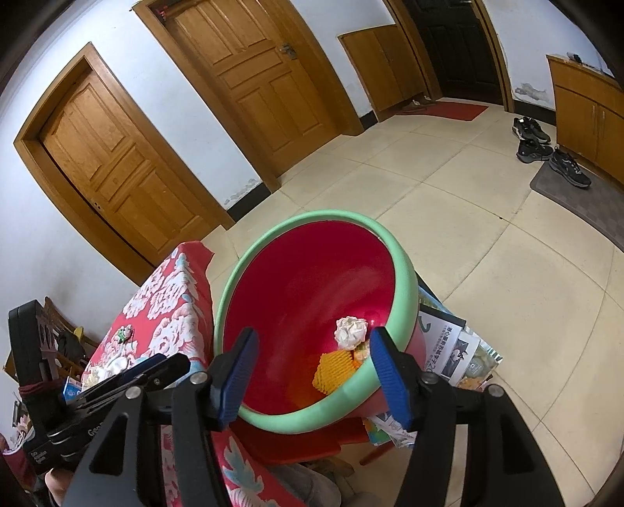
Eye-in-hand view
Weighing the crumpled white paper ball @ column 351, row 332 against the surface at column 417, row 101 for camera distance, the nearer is the crumpled white paper ball @ column 351, row 332.
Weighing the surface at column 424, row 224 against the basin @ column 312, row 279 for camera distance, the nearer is the basin @ column 312, row 279.
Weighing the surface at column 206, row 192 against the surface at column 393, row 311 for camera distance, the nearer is the surface at column 393, row 311.
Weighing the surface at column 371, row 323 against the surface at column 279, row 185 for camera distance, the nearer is the surface at column 371, row 323.
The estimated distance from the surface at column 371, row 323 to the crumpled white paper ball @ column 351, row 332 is 4.6 cm.
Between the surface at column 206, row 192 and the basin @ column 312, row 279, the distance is 152.0 cm.
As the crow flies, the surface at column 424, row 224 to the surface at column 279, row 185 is 123.7 cm.
